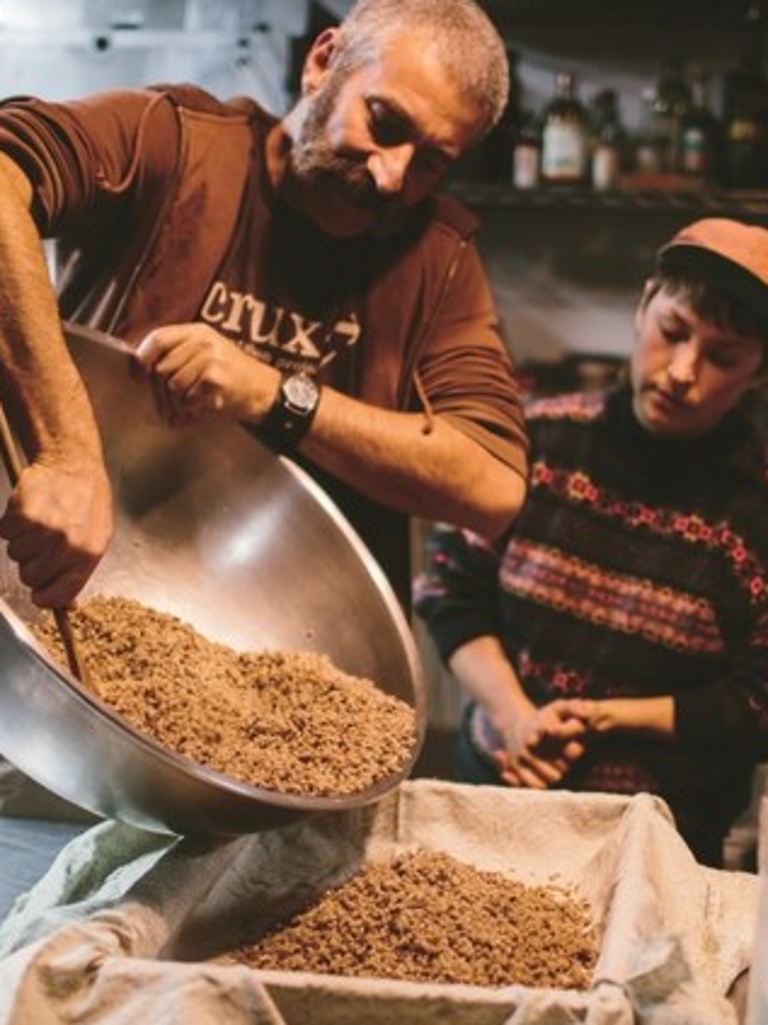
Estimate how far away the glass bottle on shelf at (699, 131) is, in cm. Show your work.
Endpoints: (703, 79), (698, 181)
Actual size ≈ 22.3 cm
Size in pixels = √((703 - 698)² + (181 - 79)²) = 102 px
Focal length ≈ 1620 px
Distance from the camera = focal length · actual size / size in pixels = 1620 · 22.3 / 102 = 354.2 cm
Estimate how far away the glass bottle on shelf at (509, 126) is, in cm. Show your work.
Endpoints: (519, 51), (484, 183)
Actual size ≈ 31.1 cm
Size in pixels = √((519 - 484)² + (183 - 51)²) = 137 px
Distance from the camera = focal length · actual size / size in pixels = 1620 · 31.1 / 137 = 367.8 cm
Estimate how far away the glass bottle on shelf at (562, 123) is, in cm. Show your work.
Endpoints: (565, 72), (564, 186)
Actual size ≈ 25.1 cm
Size in pixels = √((565 - 564)² + (186 - 72)²) = 114 px
Distance from the camera = focal length · actual size / size in pixels = 1620 · 25.1 / 114 = 356.7 cm
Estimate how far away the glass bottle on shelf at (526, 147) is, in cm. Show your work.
Endpoints: (528, 113), (525, 191)
Actual size ≈ 17.6 cm
Size in pixels = √((528 - 525)² + (191 - 113)²) = 78 px
Distance from the camera = focal length · actual size / size in pixels = 1620 · 17.6 / 78 = 365.5 cm
